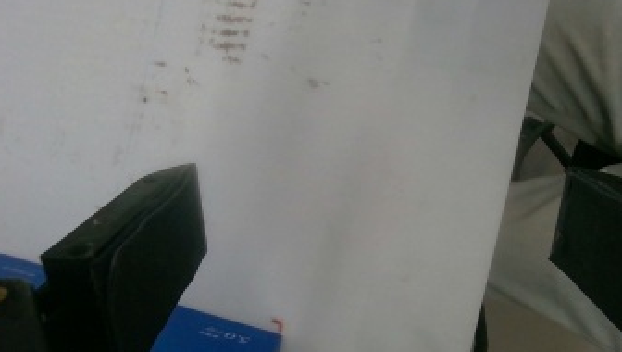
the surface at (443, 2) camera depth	30 cm
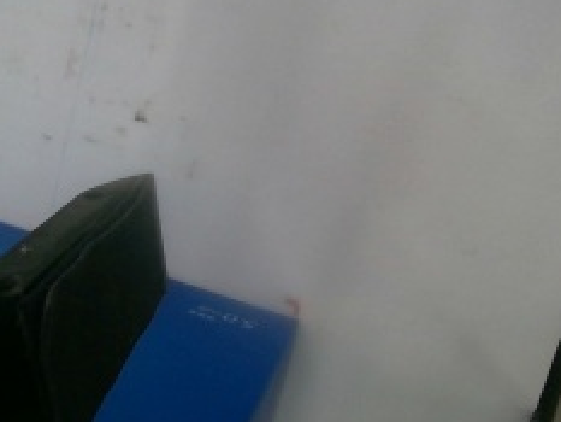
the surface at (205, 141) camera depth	30 cm
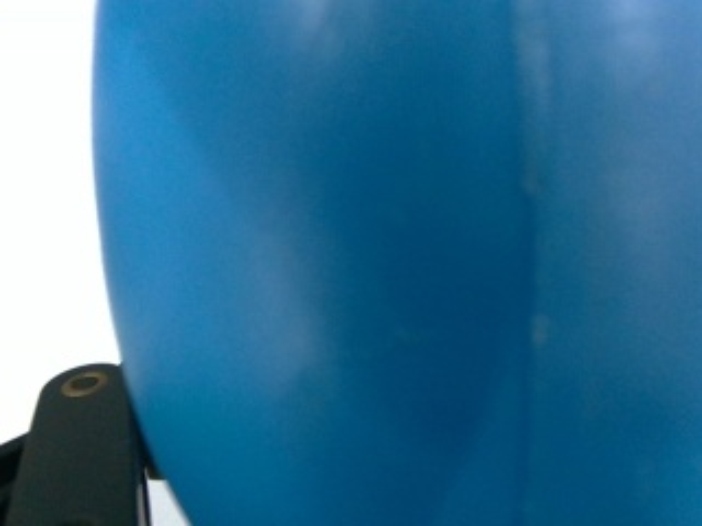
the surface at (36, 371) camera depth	18 cm
